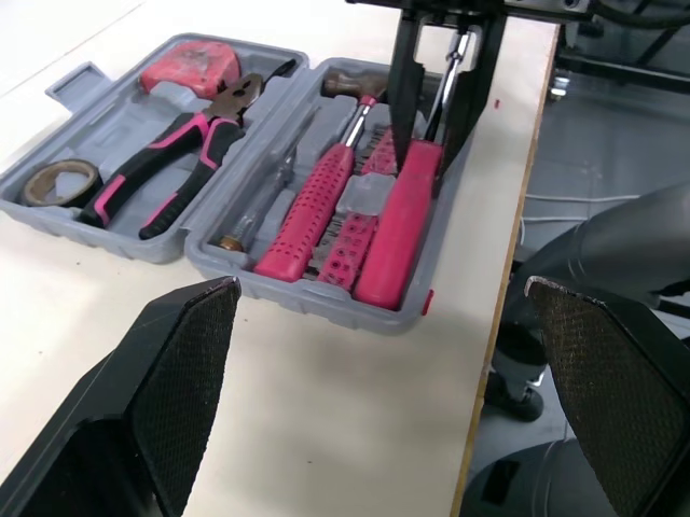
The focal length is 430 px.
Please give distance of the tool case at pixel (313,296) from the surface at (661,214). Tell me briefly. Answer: It comes to 33.7 cm.
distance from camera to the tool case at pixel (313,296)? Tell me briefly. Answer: Its depth is about 18.9 cm.
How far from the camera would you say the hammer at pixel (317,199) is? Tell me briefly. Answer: The hammer at pixel (317,199) sits about 22.8 cm away.
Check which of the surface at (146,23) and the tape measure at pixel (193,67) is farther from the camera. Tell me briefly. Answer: The farther one is the surface at (146,23).
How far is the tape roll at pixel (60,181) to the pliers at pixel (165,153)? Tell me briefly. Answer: Approximately 6.1 cm.
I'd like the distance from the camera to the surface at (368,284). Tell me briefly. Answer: It's about 19.6 cm away.
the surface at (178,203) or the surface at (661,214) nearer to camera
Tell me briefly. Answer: That would be the surface at (178,203).
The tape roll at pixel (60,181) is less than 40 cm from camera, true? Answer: Yep
